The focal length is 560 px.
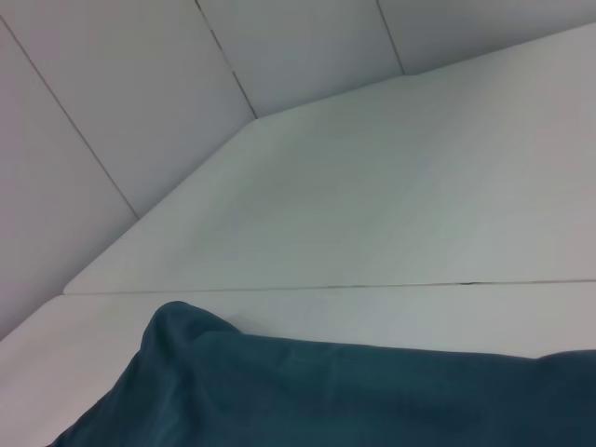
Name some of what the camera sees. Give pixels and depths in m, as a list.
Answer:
- pale panelled wall [186, 74]: 1.159 m
- shirt [327, 391]: 0.387 m

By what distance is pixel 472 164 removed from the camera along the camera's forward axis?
62.0 cm

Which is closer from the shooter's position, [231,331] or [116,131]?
[231,331]

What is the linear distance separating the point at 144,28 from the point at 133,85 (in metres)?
0.117

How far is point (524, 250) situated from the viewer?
0.457 meters

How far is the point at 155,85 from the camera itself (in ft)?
3.627

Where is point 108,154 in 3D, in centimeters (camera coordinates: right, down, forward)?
(-35.2, -13.1, 102.9)

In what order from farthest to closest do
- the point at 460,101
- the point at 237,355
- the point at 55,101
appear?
the point at 55,101
the point at 460,101
the point at 237,355

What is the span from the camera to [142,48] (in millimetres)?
1089

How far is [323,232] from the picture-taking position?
0.649 metres

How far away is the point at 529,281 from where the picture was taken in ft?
1.392

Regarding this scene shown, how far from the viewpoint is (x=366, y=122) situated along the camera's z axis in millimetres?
902

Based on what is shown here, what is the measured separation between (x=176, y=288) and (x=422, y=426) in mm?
450

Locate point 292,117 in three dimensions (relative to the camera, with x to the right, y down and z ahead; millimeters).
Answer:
(-21, -218, 1134)

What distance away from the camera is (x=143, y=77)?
42.87 inches

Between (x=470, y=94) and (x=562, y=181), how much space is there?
1.027 ft

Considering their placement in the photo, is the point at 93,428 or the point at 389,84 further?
the point at 389,84

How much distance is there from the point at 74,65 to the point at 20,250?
13.11 inches
